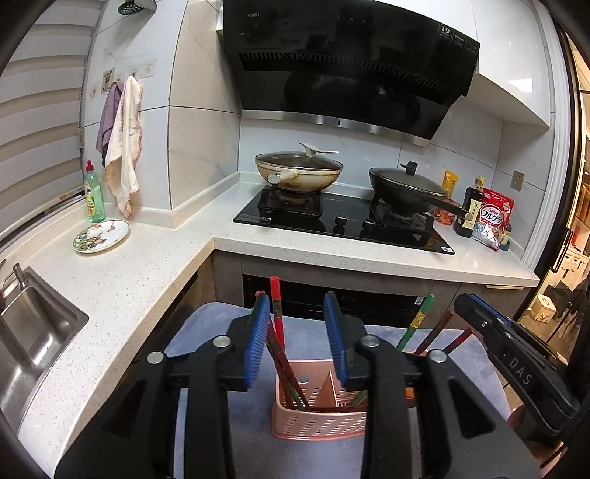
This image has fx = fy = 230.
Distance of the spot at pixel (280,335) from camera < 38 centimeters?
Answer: yes
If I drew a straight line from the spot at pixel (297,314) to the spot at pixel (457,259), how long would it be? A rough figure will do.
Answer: 57 centimeters
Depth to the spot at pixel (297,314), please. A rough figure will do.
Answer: 70 centimeters
